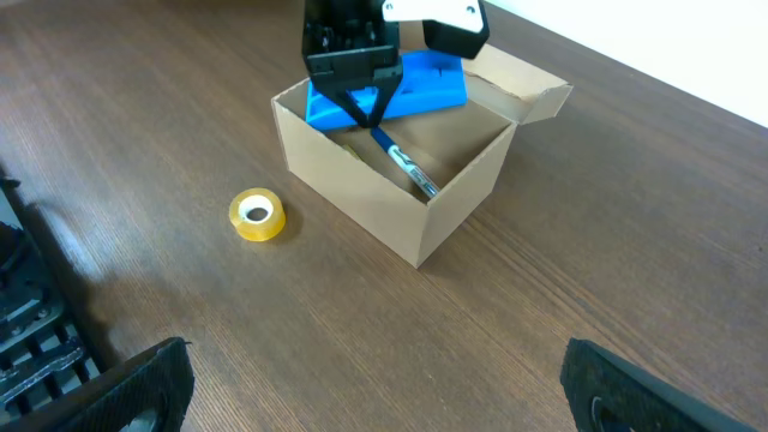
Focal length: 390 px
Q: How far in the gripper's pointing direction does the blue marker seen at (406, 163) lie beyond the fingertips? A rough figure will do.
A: 13in
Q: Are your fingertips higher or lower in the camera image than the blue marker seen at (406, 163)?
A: Lower
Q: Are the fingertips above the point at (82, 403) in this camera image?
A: Yes
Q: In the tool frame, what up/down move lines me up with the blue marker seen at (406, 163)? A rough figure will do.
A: Down 2in
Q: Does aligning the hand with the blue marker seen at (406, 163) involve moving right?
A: Yes
